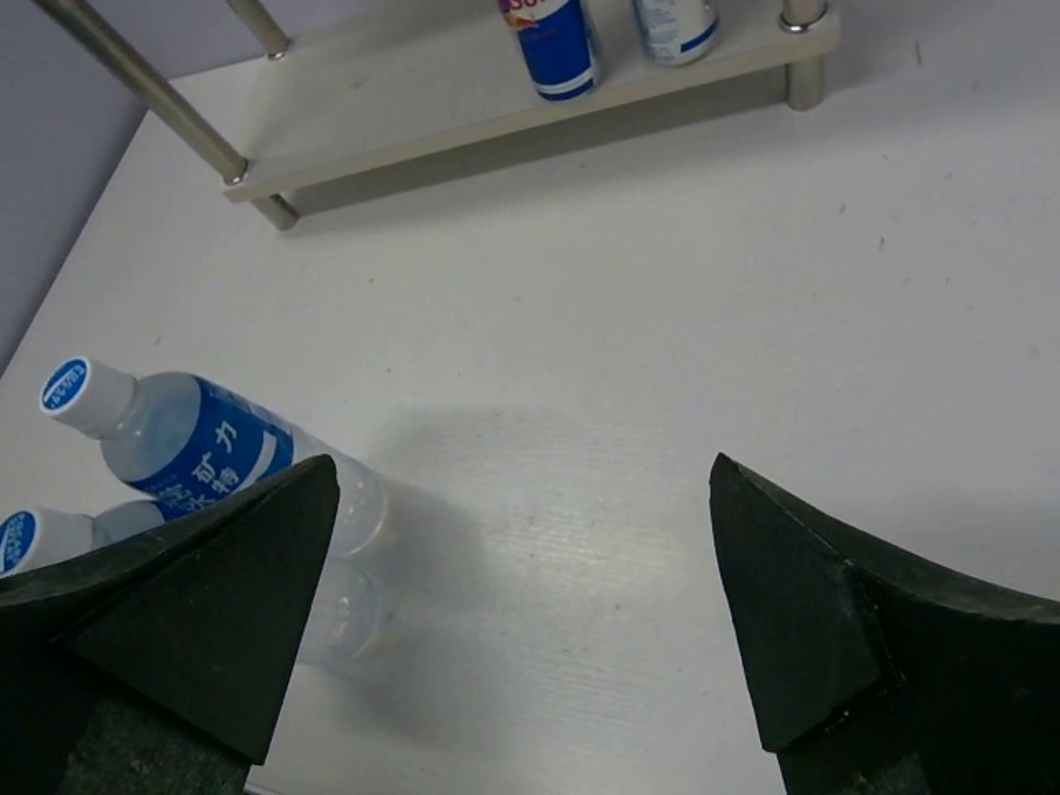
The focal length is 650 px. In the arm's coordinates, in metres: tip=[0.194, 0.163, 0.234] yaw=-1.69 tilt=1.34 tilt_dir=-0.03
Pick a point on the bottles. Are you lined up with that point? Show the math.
Bottles: pixel (191, 452)
Spot straight below the gripper: (696, 607)
Gap right in the image ≈ -0.200 m
Gap up in the image ≈ 0.058 m
Image right, in the arm's axes = (cos(yaw), sin(yaw)) = (cos(-1.69), sin(-1.69)) = (-0.119, -0.993)
Image up, in the arm's axes = (-sin(yaw), cos(yaw)) = (0.993, -0.119)
Move = gap right * image right + gap up * image up = -0.200 * (-0.119, -0.993) + 0.058 * (0.993, -0.119) = (0.081, 0.192) m
New position = tip + move = (0.194, 0.163) + (0.081, 0.192) = (0.275, 0.355) m
Distance to move = sqrt(0.081^2 + 0.192^2) = 0.208 m
Lined up (within 0.02 m)? 0.208 >= 0.02, so no
